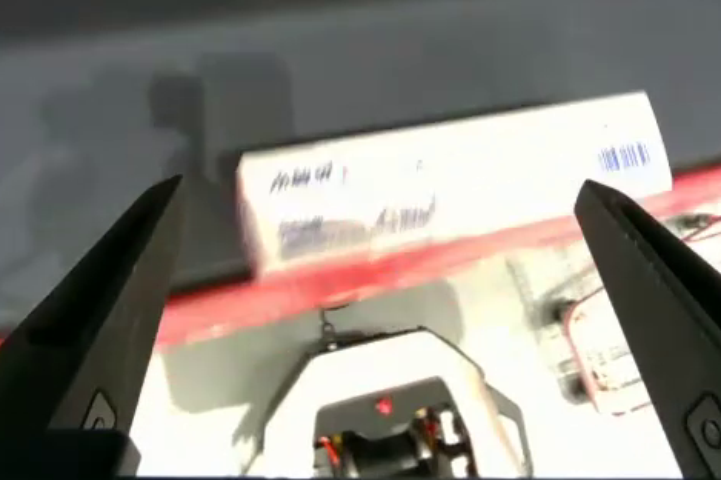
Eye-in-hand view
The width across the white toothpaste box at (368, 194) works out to 5 cm.
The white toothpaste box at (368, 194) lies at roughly 20 cm from the camera.
